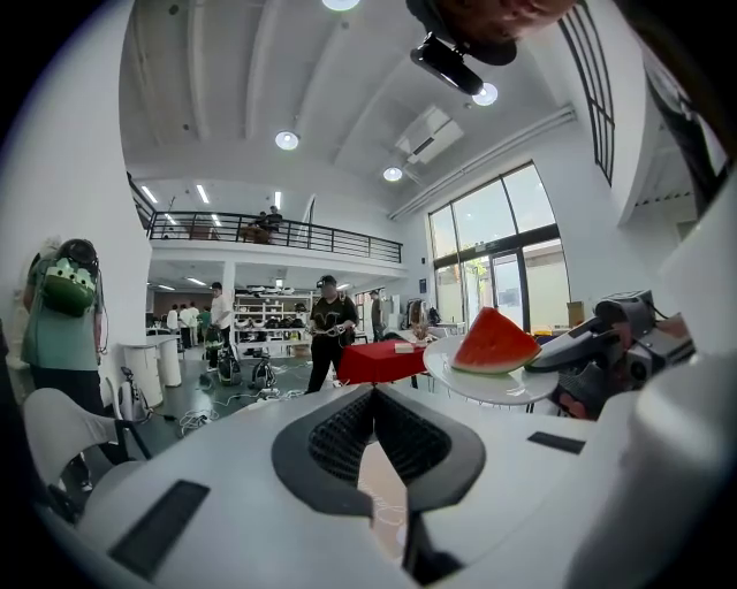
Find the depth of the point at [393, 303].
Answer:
5.99 m
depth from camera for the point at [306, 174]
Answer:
4.62 m
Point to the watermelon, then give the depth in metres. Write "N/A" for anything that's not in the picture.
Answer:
[494, 342], 0.14 m
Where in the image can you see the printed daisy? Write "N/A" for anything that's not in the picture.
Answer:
N/A
